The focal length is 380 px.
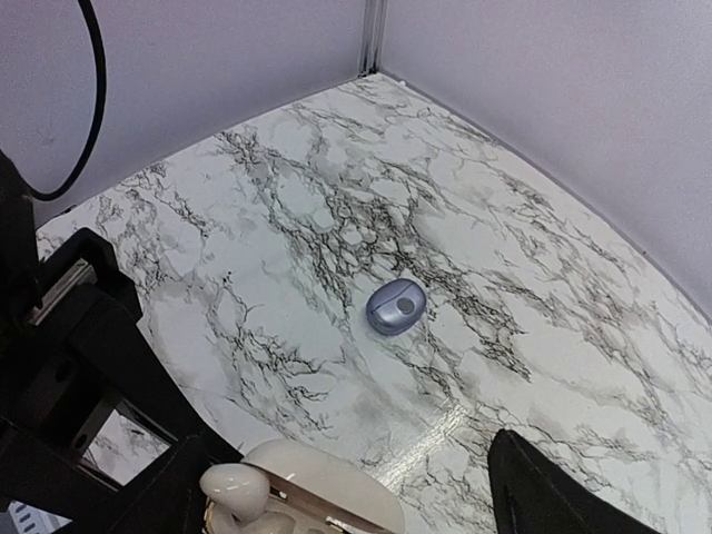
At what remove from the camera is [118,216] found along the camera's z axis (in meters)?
0.45

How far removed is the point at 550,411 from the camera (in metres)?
0.33

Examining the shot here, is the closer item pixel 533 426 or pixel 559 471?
pixel 559 471

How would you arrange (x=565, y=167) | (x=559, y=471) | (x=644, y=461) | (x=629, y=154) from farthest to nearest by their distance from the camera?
1. (x=565, y=167)
2. (x=629, y=154)
3. (x=644, y=461)
4. (x=559, y=471)

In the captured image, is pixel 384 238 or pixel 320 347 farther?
pixel 384 238

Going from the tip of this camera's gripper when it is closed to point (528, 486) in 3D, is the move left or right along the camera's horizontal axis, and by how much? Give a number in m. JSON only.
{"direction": "right", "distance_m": 0.040}

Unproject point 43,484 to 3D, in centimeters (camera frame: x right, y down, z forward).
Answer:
(-7.8, 5.6, 6.5)

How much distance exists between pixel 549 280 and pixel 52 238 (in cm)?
65.2

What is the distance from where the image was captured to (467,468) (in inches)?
11.79

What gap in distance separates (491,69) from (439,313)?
0.44m

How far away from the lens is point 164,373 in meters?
0.10

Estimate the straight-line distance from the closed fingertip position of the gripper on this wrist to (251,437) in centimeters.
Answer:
24.9

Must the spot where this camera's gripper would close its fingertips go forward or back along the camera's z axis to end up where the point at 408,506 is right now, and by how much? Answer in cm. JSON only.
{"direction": "forward", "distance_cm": 18.5}

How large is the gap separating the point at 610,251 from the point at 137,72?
739mm

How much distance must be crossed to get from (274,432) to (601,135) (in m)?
0.59

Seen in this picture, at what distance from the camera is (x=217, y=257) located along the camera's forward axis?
417mm

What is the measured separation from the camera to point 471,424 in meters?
0.33

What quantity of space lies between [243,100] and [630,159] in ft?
2.13

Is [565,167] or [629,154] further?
[565,167]

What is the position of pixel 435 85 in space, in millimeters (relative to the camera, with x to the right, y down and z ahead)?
(171, -345, 672)

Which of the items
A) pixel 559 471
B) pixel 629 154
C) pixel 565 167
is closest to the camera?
pixel 559 471

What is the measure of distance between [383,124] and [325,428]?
471 mm

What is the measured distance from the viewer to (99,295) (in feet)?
0.33

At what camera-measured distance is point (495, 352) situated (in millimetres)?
370

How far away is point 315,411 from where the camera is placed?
326 mm

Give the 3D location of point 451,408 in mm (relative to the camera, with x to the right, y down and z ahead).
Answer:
(98, 135, 334)

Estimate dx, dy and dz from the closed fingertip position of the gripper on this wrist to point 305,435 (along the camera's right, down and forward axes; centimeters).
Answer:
(-3.7, 9.7, 21.8)
